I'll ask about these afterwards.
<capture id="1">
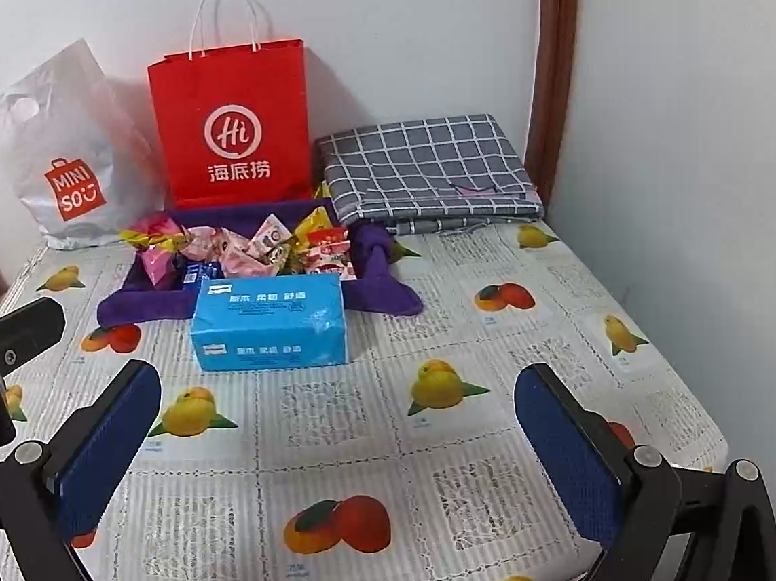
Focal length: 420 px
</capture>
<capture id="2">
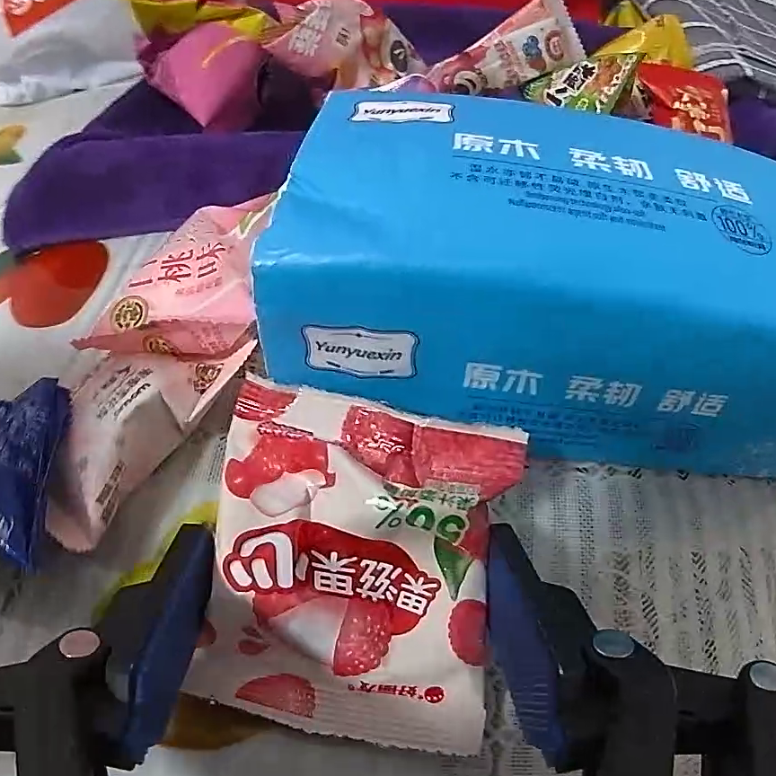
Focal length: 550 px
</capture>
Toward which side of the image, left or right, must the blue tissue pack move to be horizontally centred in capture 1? right
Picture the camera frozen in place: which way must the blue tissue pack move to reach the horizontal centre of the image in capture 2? left
